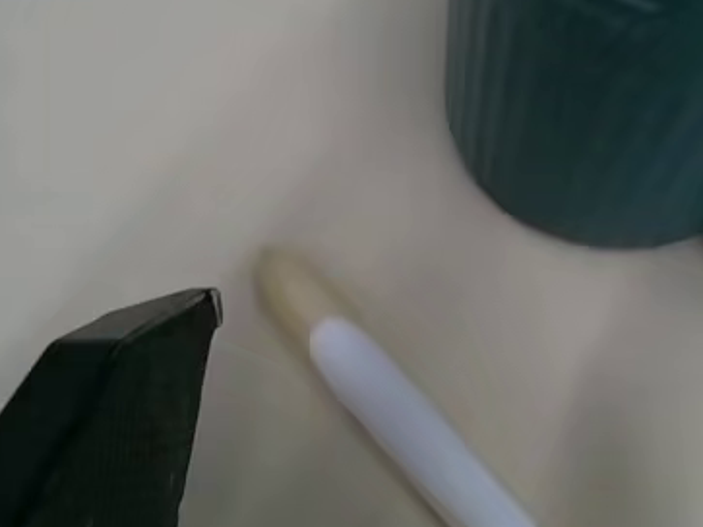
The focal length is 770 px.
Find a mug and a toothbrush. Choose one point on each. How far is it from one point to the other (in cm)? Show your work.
Mug: at (696, 31), depth ≈ 9.8 cm
Toothbrush: at (465, 496), depth ≈ 13.1 cm
Offset across the image ≈ 7.7 cm
Depth offset = 13.1 - 9.8 = 3.3 cm
Distance = √(offset across the image² + depth offset²) = √(7.7² + 3.3²) = 8.4 cm
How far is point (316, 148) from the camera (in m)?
0.16
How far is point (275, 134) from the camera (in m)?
0.17
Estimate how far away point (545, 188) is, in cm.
14.1
